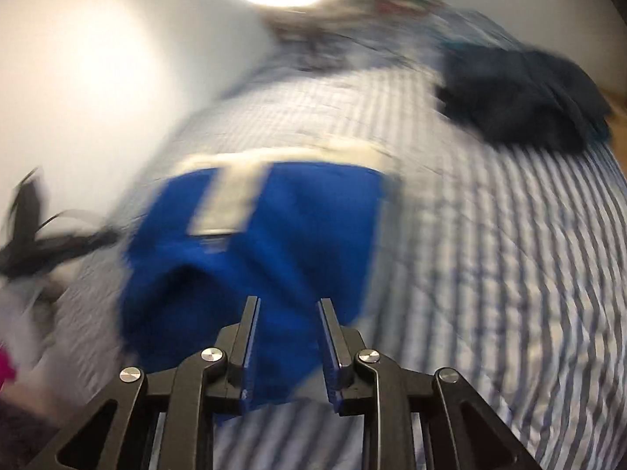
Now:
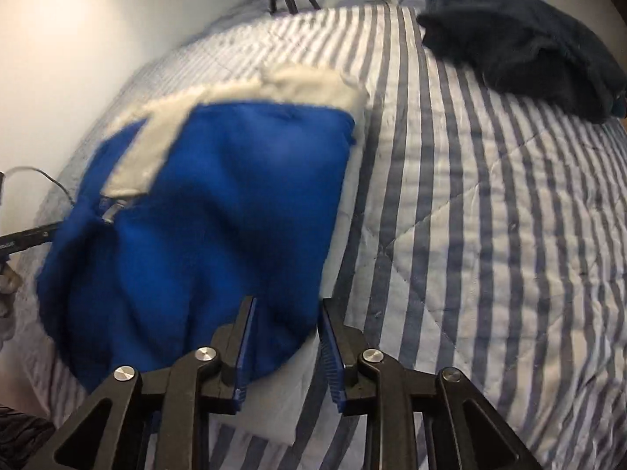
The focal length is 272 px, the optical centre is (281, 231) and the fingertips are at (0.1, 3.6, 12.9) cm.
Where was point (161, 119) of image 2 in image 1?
[233, 171]
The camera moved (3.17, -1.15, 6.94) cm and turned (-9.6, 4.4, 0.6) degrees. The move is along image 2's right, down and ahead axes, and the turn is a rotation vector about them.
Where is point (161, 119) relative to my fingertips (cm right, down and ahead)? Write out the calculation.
Match in image 1: (233, 171)
Lens distortion: too large to triangulate
Estimated depth ≈ 19.9 cm
Right of the camera ≈ -10.1 cm
Down from the camera ≈ -9.4 cm
From the fingertips = (right, down, depth) - fingertips = (-10.1, -9.4, 19.9) - (0.1, 3.6, 12.9) = (-10.2, -13.0, 7.0) cm
Between the fingers? no
